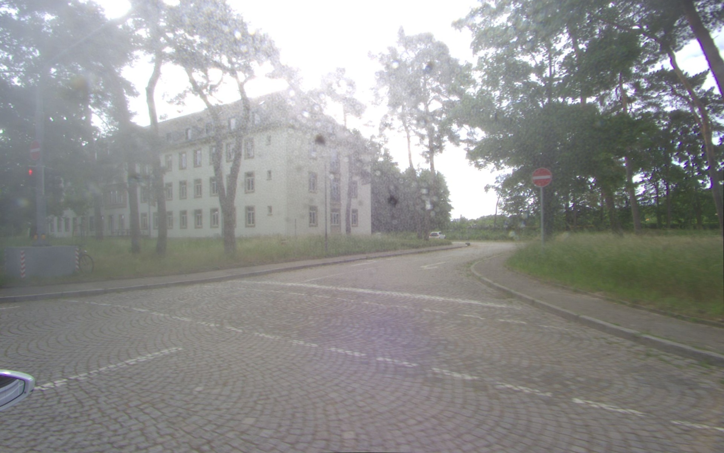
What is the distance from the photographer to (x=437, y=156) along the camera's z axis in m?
43.1

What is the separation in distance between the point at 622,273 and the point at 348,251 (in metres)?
15.9

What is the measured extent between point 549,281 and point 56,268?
1467cm

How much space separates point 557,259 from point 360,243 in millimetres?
15699

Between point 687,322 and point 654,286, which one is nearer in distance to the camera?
point 687,322

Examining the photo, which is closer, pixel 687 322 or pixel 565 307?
pixel 687 322

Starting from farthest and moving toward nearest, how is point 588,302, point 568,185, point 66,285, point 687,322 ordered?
1. point 568,185
2. point 66,285
3. point 588,302
4. point 687,322

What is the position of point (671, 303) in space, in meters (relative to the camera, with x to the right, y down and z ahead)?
(5.38, 1.17, 6.44)

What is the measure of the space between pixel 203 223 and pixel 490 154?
37.4 meters

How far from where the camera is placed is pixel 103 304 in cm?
778

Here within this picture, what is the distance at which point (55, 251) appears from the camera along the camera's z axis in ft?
37.7

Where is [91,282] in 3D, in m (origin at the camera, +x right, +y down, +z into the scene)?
(-8.17, 1.42, 11.17)

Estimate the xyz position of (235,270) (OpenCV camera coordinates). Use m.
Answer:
(-4.94, 1.36, 14.34)

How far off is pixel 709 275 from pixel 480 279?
6110mm

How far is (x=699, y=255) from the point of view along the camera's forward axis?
7447 mm

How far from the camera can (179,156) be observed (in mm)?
46283

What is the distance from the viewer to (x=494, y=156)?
587 inches

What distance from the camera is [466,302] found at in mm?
8244

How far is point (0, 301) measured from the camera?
8.93 metres

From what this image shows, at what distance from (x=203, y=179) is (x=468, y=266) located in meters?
36.5

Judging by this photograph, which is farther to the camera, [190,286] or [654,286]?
[190,286]

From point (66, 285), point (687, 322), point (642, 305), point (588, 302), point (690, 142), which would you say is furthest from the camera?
point (690, 142)

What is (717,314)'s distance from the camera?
5738mm
